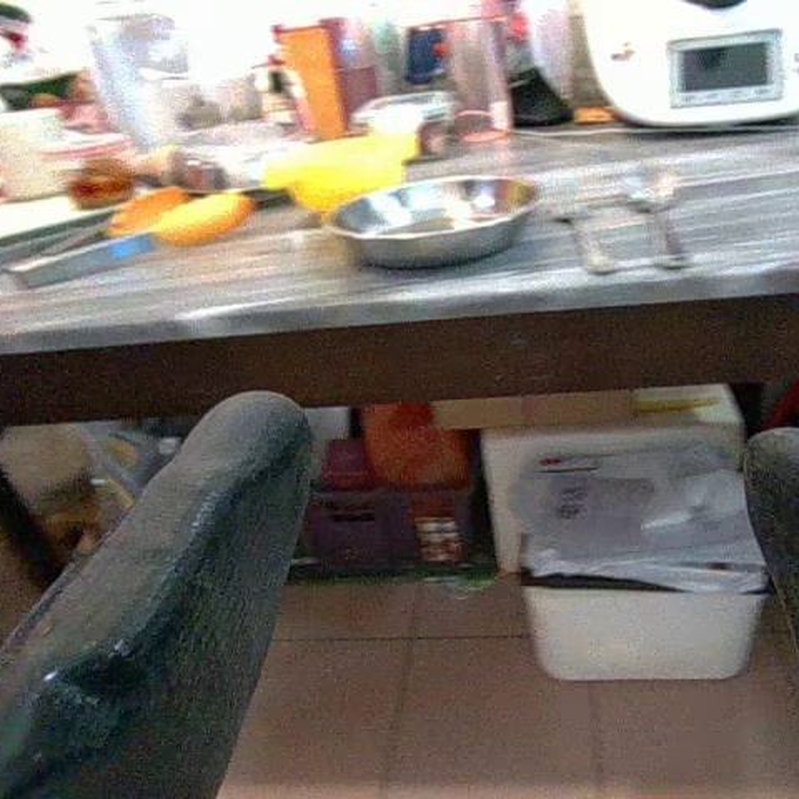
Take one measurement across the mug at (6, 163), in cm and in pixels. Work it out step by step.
Actual span ≈ 8.7 cm
Edges: (6, 114), (6, 195)
Span in pixels = 195 - 114 = 81 px
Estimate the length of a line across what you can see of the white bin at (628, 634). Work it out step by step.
Actual span ≈ 29.5 cm
Edges: (534, 632), (753, 638)
Span in pixels = sqrt((753 - 534)^2 + (638 - 632)^2) = 219 px
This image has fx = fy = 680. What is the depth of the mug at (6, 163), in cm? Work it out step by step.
Distance = focal length * actual span / span in pixels = 680 * 8.7 / 81 = 73.0 cm
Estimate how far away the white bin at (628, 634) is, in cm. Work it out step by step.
Distance = focal length * actual span / span in pixels = 680 * 29.5 / 219 = 91.6 cm
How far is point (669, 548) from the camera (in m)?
0.846
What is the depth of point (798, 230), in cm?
45.7
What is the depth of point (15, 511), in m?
1.119
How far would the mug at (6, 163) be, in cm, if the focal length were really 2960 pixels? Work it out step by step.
Distance = focal length * actual span / span in pixels = 2960 * 8.7 / 81 = 317.9 cm
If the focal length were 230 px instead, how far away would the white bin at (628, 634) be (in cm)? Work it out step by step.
Distance = focal length * actual span / span in pixels = 230 * 29.5 / 219 = 31.0 cm
